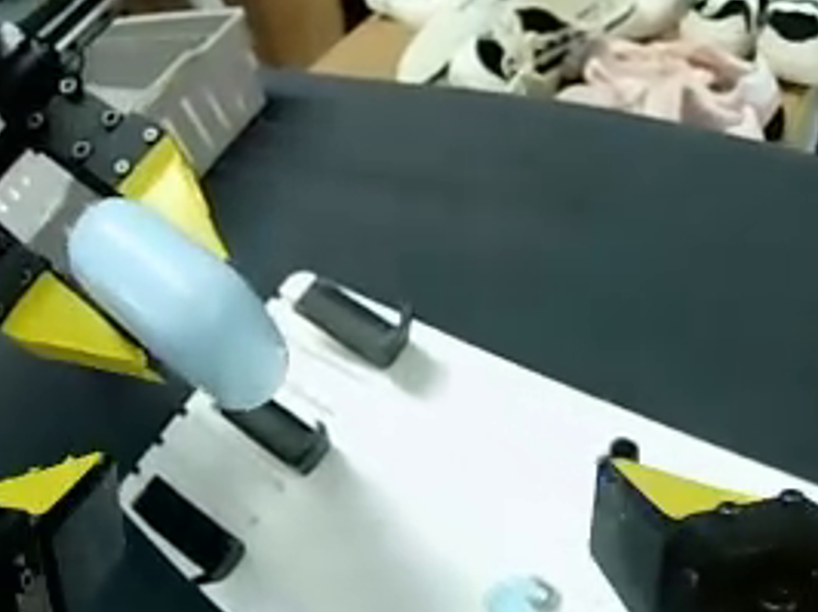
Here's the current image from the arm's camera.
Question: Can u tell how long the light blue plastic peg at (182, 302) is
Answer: 5.8 cm

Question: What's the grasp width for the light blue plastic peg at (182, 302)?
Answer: 2.4 cm

